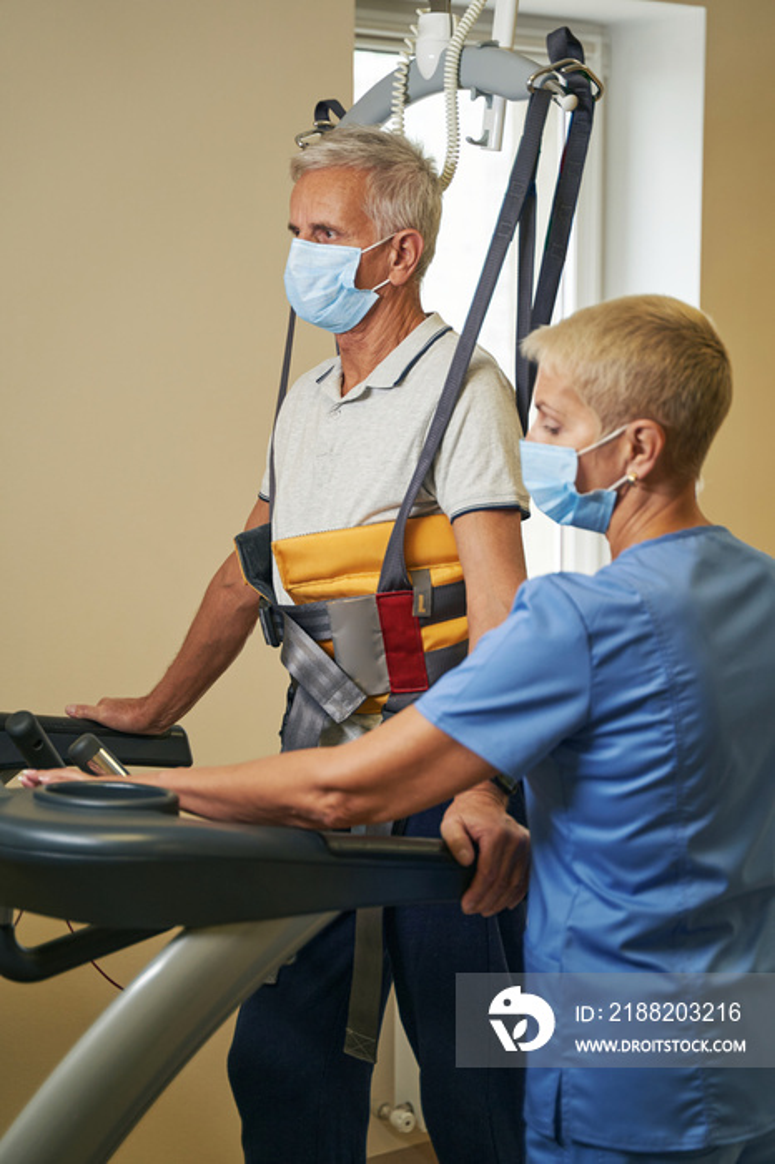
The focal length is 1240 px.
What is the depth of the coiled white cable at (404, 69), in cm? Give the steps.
Opposite edges: (416, 10), (393, 131)
Real size ≈ 17.9 cm
Apparent size = √((416 − 393)² + (131 − 10)²) = 123 px
Distance = focal length × real size ÷ apparent size = 1240 × 17.9 ÷ 123 = 180.5 cm
